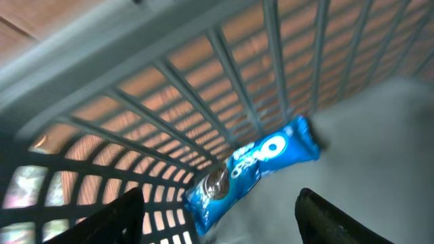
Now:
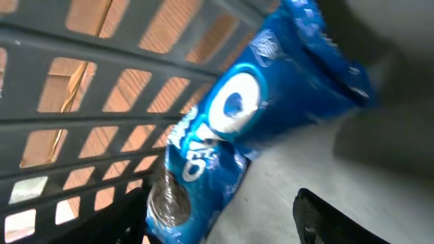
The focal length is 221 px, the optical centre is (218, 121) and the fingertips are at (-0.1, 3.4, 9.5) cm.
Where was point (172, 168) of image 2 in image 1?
[229, 168]
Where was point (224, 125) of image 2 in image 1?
[266, 154]
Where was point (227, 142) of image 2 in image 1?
[260, 162]
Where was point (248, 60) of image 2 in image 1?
[282, 132]
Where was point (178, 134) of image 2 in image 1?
[240, 152]
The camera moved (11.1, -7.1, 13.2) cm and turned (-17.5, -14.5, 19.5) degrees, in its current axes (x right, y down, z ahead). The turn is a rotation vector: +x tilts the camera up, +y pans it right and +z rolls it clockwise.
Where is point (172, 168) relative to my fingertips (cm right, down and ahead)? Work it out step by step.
Same point in image 1: (229, 168)
Lens distortion: small
Corrected for the turn = (229, 168) rotated by (17.5, 14.5, -19.5) degrees = (290, 85)
Shift in x = 290 - 172 = 118 px
Pixels from centre = 290 - 218 = 72 px
Depth = (focal length * move right - pixels from centre * move ahead) / shift = (221 * 11.1 - 72 * 13.2) / 118 = (2453.1 - 950.4) / 118 = 1502.7 / 118 = 12.7 cm
Right of the camera = (x - centre x) * depth / focal length = (172 - 218) * 12.7 / 221 = -2.6 cm
Down from the camera = (y - centre y) * depth / focal length = (168 - 121) * 12.7 / 221 = 2.7 cm
From the fingertips = (right, down, depth) - fingertips = (-2.6, 2.7, 12.7) - (-0.1, 3.4, 9.5) = (-2.5, -0.7, 3.2) cm
Between the fingers? no
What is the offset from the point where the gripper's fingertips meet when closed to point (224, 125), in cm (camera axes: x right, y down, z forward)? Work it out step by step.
Same point in image 1: (266, 154)
Lens distortion: small
Corrected for the turn = (266, 154) rotated by (17.5, 14.5, -19.5) degrees = (327, 56)
Shift in x = 327 - 224 = 103 px
Pixels from centre = 327 - 218 = 109 px
Depth = (focal length * move right - pixels from centre * move ahead) / shift = (221 * 11.1 - 109 * 13.2) / 103 = (2453.1 - 1438.8) / 103 = 1014.3 / 103 = 9.8 cm
Right of the camera = (x - centre x) * depth / focal length = (224 - 218) * 9.8 / 221 = 0.3 cm
Down from the camera = (y - centre y) * depth / focal length = (125 - 121) * 9.8 / 221 = 0.2 cm
From the fingertips = (right, down, depth) - fingertips = (0.3, 0.2, 9.8) - (-0.1, 3.4, 9.5) = (0.4, -3.2, 0.3) cm
Between the fingers? no
